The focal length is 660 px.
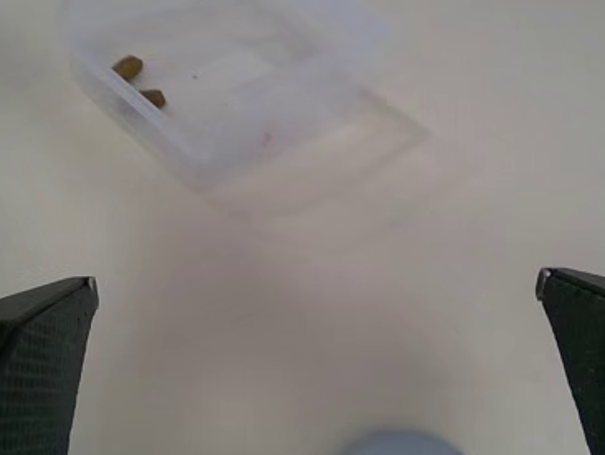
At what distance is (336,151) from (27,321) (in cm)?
23.4

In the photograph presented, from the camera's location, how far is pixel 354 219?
0.894 ft

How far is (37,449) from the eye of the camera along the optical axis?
75 millimetres

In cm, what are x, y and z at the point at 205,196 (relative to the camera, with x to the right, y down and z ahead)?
(-3.9, -1.3, 26.2)

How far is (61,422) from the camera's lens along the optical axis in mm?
85

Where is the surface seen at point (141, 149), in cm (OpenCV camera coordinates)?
(-6.8, -3.3, 27.3)

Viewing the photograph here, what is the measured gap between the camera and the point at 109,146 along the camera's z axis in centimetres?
27.0

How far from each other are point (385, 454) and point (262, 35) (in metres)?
0.234

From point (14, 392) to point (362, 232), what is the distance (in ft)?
0.677

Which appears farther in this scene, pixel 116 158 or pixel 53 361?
pixel 116 158

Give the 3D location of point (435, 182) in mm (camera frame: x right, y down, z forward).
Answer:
(61, -20, 301)

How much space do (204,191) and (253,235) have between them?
30 millimetres

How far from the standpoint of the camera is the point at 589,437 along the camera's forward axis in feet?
0.301

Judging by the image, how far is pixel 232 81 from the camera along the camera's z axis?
315 mm

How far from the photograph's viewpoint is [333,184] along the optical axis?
0.285m

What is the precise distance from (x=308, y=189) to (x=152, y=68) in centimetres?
9.8

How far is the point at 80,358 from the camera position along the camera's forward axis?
0.096 meters

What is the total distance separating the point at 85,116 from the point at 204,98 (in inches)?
2.15

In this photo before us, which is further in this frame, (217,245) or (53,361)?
(217,245)

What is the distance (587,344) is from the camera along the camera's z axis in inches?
3.63
